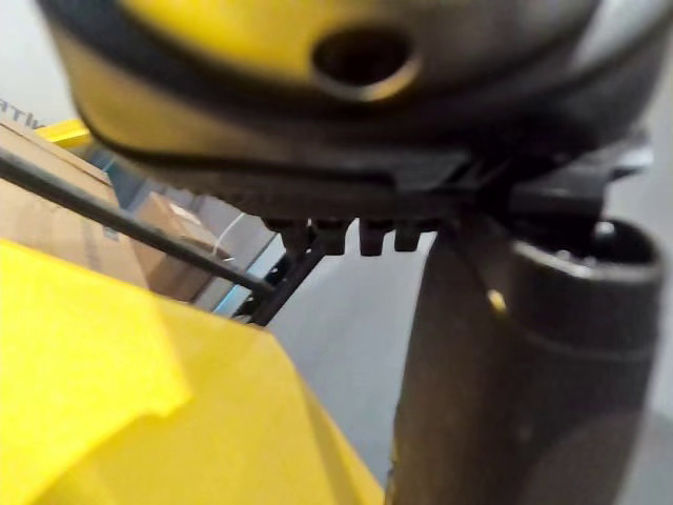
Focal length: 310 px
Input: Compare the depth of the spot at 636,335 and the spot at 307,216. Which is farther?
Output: The spot at 307,216 is the farther one.
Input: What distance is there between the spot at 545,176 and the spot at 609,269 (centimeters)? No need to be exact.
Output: approx 2 cm
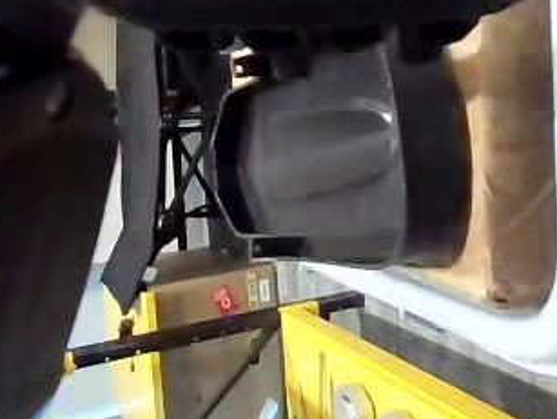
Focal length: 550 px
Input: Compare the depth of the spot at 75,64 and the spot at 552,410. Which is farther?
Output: The spot at 552,410 is the farther one.
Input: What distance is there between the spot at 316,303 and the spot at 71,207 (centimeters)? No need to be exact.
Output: approx 113 cm
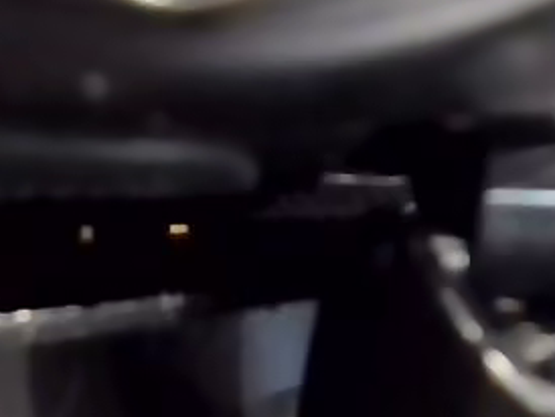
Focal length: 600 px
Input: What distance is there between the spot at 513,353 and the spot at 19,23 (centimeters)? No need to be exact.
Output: approx 5 cm
